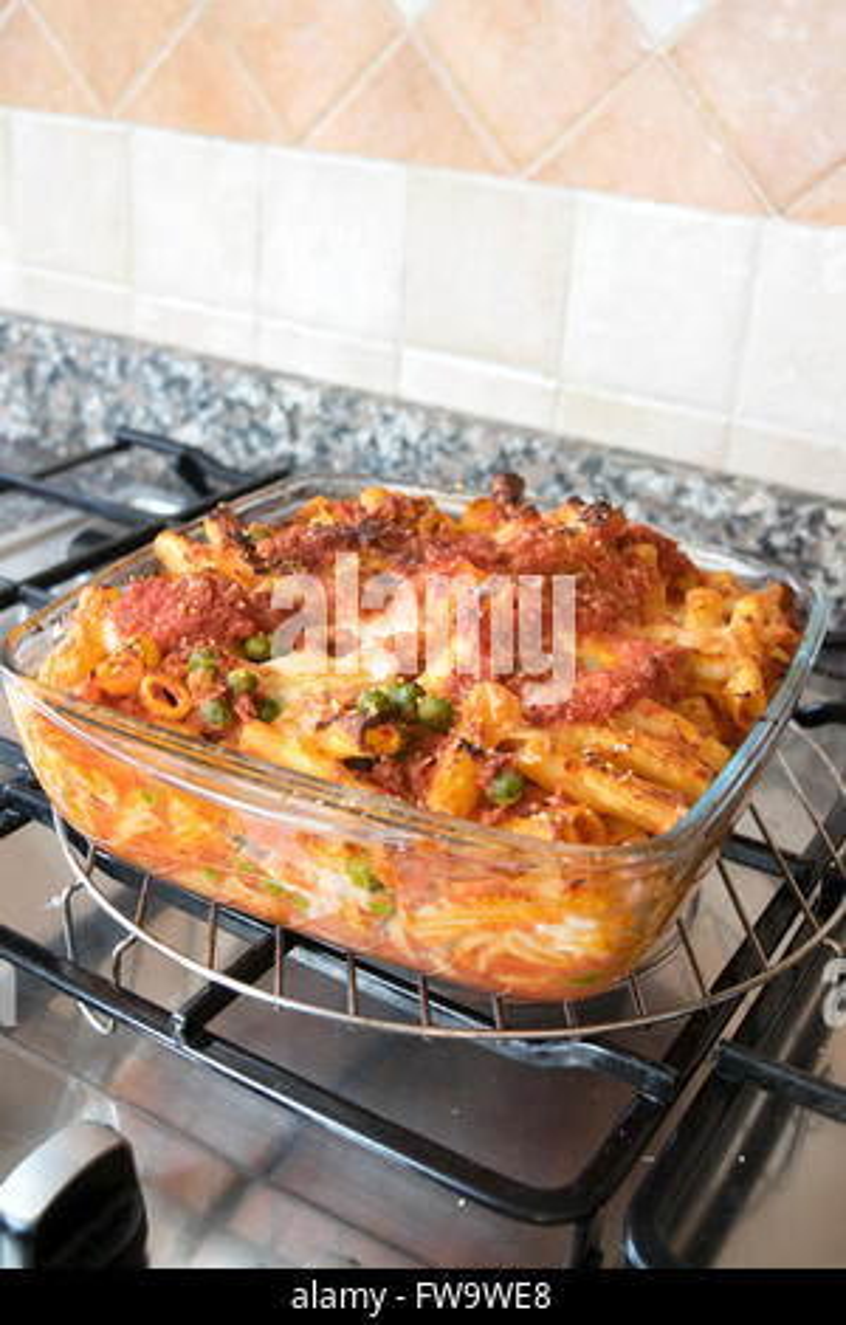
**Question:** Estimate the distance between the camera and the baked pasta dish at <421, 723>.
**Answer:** about 0.790 metres

